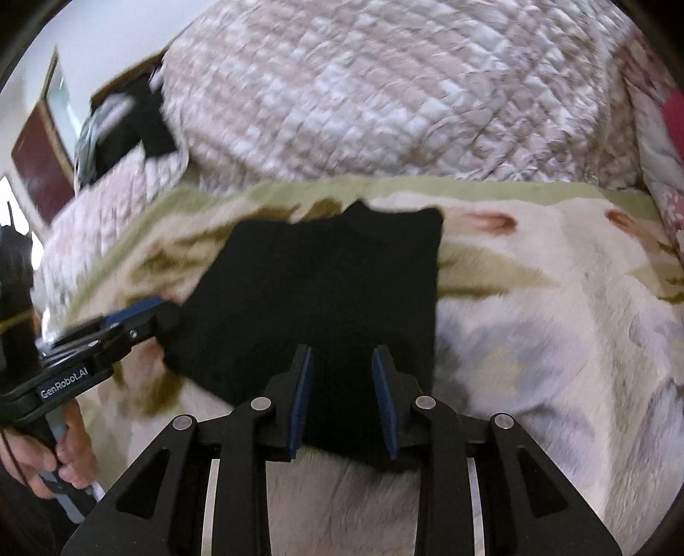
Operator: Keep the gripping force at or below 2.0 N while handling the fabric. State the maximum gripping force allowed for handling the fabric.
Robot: 2.0 N
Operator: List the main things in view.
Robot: Black cloth, floral blanket, quilted cover, gripper devices, a hand
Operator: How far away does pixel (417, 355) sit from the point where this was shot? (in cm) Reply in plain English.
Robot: Around 13.3 cm.
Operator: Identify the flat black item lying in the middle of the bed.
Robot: It is a piece of black fabric, possibly a folded garment.
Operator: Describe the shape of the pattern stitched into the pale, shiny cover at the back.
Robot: The stitching forms a grid of small diamond shapes.
